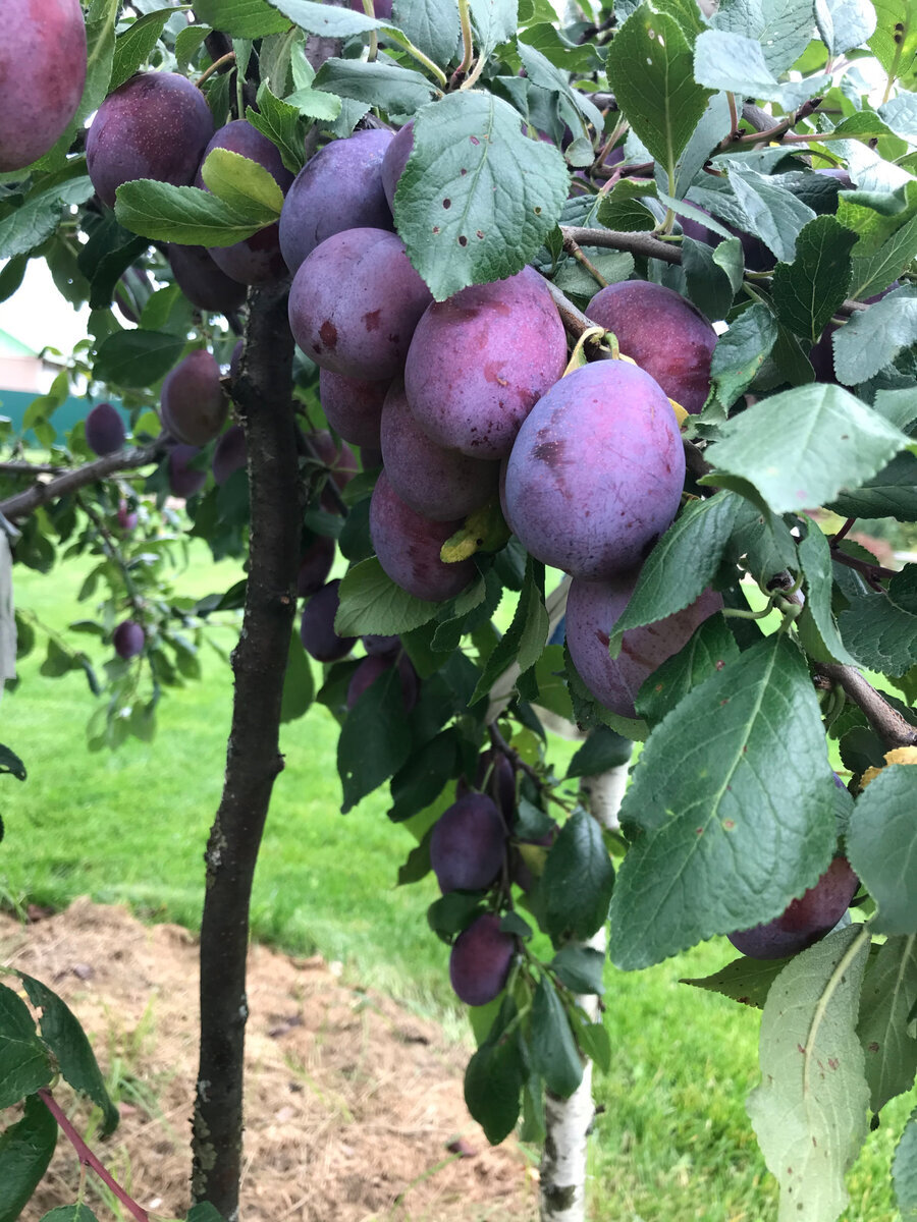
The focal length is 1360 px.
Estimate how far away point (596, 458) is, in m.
0.310
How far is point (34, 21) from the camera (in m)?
0.345
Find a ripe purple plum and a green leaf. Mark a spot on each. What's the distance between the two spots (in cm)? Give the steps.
Ripe purple plum: at (597, 470), depth: about 31.1 cm
Green leaf: at (723, 809), depth: about 29.6 cm
Offset in the image plane: about 8.0 cm
Depth offset = 31.1 - 29.6 = 1.5 cm
Distance = sqrt(offset in the image plane^2 + depth offset^2) = sqrt(8.0^2 + 1.5^2) = 8.1 cm
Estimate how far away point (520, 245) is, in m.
0.326
